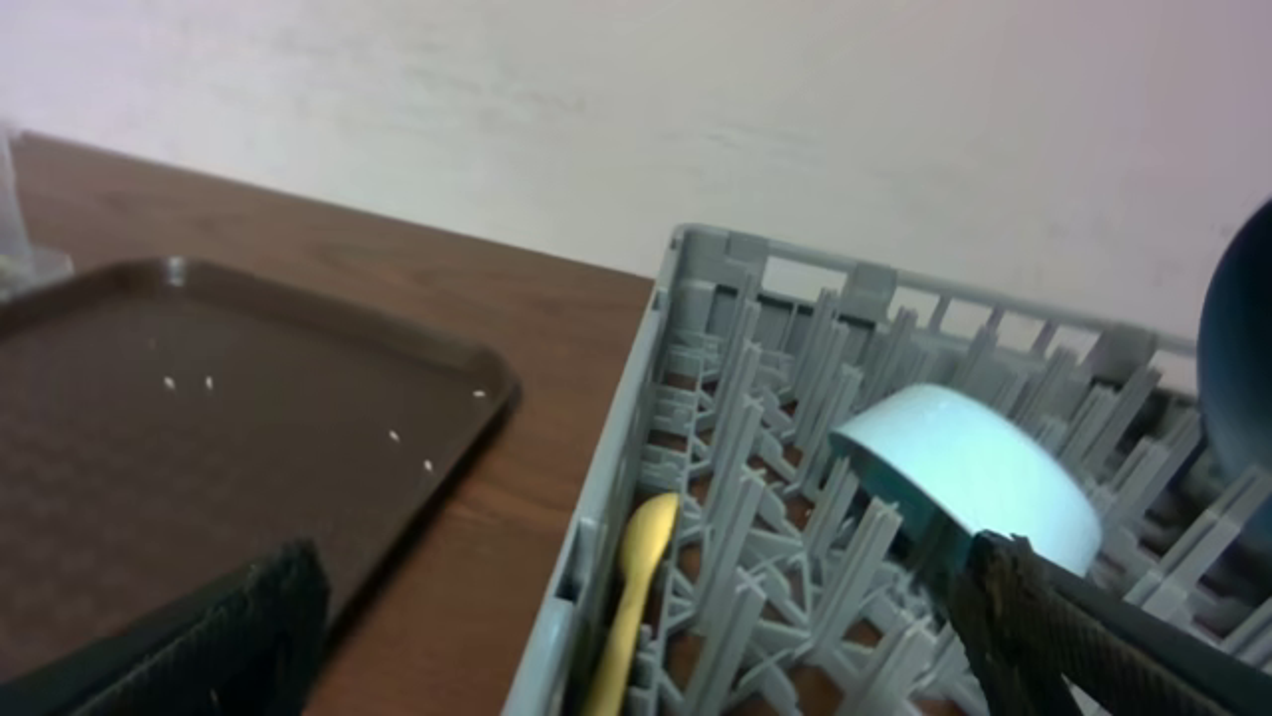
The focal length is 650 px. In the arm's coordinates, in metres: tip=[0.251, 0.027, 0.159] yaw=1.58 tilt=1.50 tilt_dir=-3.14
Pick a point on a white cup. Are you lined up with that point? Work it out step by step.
White cup: at (960, 460)
Where the gripper would land if lowered vertically: below the picture
Offset right in the picture: about 0.134 m
Offset up in the picture: about 0.130 m
Picture right, in the arm's axes = (cos(yaw), sin(yaw)) = (cos(1.58), sin(1.58)) = (-0.009, 1.000)
Picture up, in the arm's axes = (-sin(yaw), cos(yaw)) = (-1.000, -0.009)
Move = offset right * picture right + offset up * picture up = 0.134 * (-0.009, 1.000) + 0.130 * (-1.000, -0.009) = (-0.131, 0.133) m
New position = tip + move = (0.251, 0.027) + (-0.131, 0.133) = (0.120, 0.160) m
Distance to move = sqrt((-0.131)^2 + 0.133^2) = 0.187 m
Lined up (within 0.02 m)? 0.187 >= 0.02, so no
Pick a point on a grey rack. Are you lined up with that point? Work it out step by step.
Grey rack: at (780, 579)
Where the gripper would land if lowered vertically: below the picture
Offset right in the picture: about 0.089 m
Offset up in the picture: about 0.143 m
Picture right, in the arm's axes = (cos(yaw), sin(yaw)) = (cos(1.58), sin(1.58)) = (-0.009, 1.000)
Picture up, in the arm's axes = (-sin(yaw), cos(yaw)) = (-1.000, -0.009)
Move = offset right * picture right + offset up * picture up = 0.089 * (-0.009, 1.000) + 0.143 * (-1.000, -0.009) = (-0.144, 0.088) m
New position = tip + move = (0.251, 0.027) + (-0.144, 0.088) = (0.107, 0.115) m
Distance to move = sqrt((-0.144)^2 + 0.088^2) = 0.169 m
Lined up (within 0.02 m)? 0.169 >= 0.02, so no
